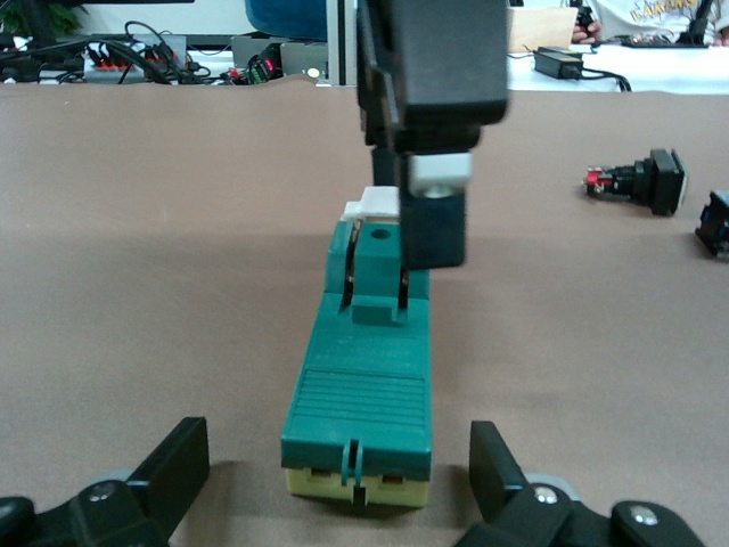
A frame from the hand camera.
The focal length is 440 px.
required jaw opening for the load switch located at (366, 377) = 42 mm.
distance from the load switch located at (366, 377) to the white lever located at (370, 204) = 92 mm.
